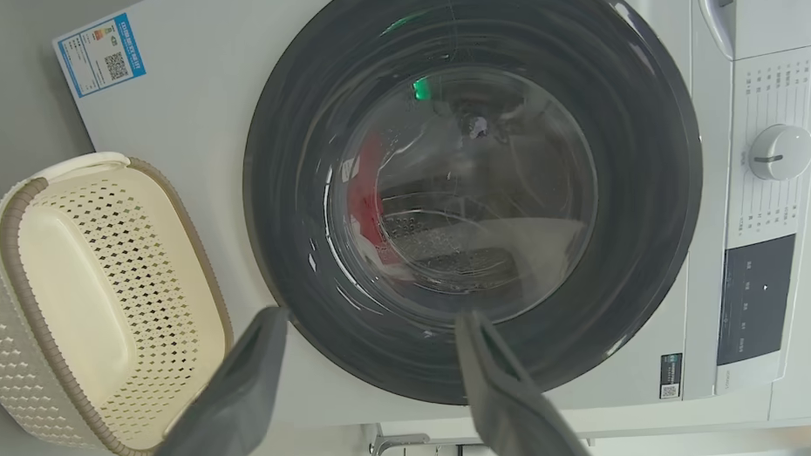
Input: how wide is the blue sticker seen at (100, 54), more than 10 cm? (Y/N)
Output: N
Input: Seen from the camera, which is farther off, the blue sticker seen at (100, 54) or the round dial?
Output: the blue sticker
